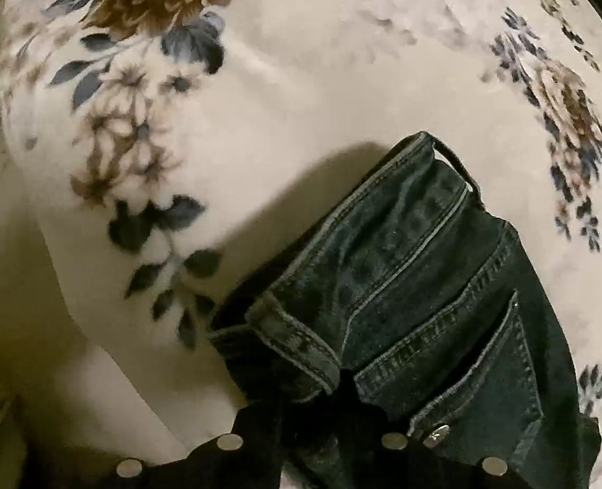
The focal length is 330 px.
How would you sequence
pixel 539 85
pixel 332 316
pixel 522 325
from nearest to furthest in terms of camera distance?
pixel 332 316, pixel 522 325, pixel 539 85

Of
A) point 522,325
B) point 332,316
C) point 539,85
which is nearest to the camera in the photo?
point 332,316

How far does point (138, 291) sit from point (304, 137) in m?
0.128

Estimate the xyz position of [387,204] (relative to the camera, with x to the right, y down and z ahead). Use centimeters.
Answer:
(3.5, -1.7, 12.8)

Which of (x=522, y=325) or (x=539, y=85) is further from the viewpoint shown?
(x=539, y=85)

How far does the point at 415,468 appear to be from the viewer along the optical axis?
0.190 feet

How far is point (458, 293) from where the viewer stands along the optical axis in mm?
135

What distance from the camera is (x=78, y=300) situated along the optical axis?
163mm

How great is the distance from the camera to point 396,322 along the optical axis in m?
0.128

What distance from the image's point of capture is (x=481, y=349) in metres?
0.136

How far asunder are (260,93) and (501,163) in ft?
0.532

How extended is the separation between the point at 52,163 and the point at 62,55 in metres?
0.103

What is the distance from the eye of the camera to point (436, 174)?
5.43 inches

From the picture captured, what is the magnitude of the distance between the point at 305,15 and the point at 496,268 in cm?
20.3

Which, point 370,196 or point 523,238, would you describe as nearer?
point 370,196

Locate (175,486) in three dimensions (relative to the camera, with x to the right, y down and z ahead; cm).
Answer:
(-2.8, 5.2, 5.3)

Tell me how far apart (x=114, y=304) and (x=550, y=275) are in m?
0.286

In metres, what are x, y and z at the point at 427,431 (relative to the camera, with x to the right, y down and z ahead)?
(0.062, 0.087, 0.129)

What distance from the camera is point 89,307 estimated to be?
163 mm

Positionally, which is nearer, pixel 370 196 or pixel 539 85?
pixel 370 196

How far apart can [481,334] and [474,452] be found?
7.3 centimetres

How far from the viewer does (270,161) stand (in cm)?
18.0

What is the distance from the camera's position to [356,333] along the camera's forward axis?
12.4 cm
